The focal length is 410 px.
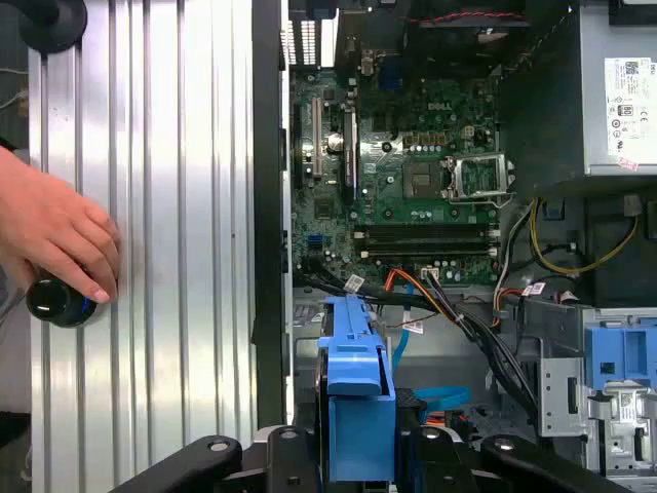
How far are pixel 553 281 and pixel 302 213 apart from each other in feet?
0.949

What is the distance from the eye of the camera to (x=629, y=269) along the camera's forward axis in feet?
1.313

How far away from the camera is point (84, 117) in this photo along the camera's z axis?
468mm

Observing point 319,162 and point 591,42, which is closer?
point 591,42

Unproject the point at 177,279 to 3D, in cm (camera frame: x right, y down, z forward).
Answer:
(-17.1, 3.3, 46.8)

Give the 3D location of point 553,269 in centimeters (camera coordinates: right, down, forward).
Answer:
(23.6, 1.9, 41.9)

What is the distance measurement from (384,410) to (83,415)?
18.61 inches

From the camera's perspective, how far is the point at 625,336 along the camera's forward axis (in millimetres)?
301

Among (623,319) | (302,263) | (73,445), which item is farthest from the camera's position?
(73,445)

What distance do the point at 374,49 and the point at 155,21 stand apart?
0.262 meters

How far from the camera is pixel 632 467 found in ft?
1.025

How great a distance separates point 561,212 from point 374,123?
0.785 feet

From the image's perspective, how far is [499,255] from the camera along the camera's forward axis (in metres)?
0.457

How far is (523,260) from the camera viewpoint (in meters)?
0.465

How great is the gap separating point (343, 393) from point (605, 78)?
34.3cm

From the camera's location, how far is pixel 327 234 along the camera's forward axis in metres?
0.454

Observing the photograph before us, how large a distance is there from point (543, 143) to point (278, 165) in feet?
0.827

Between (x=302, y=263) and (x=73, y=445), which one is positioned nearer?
(x=302, y=263)

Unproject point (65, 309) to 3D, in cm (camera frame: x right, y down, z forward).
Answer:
(-26.7, 6.0, 41.4)

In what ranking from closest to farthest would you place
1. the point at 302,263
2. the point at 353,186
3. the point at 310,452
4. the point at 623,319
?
the point at 310,452
the point at 623,319
the point at 353,186
the point at 302,263

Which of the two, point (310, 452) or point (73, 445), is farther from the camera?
point (73, 445)

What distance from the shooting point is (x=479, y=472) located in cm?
10.5

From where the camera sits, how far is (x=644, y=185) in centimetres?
35.8
